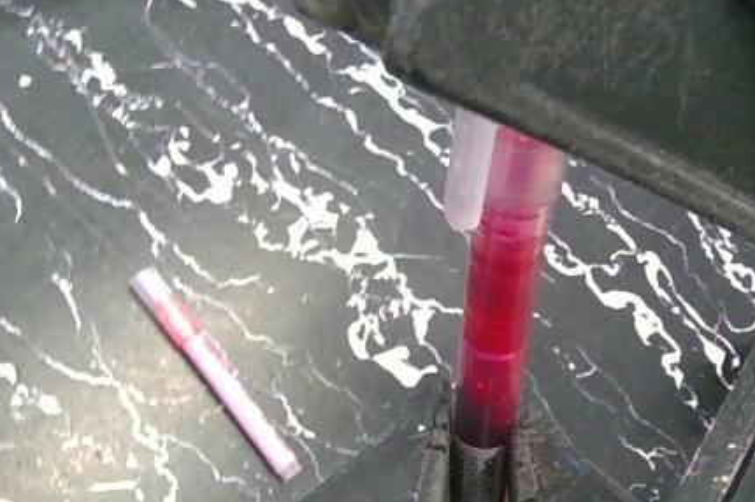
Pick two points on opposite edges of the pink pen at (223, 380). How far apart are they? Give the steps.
Physical size ≈ 12.0 cm
Opposite edges: (139, 272), (295, 473)
Apparent size = sqrt((295 - 139)^2 + (473 - 272)^2) = 254 px
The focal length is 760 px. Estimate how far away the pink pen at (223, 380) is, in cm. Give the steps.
Distance = focal length * physical size / apparent size = 760 * 12.0 / 254 = 35.9 cm
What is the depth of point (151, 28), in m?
0.41
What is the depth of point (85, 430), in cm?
33.0
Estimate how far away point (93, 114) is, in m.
0.38
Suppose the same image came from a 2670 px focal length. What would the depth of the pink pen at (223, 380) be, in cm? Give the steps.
Distance = focal length * physical size / apparent size = 2670 * 12.0 / 254 = 126.1 cm
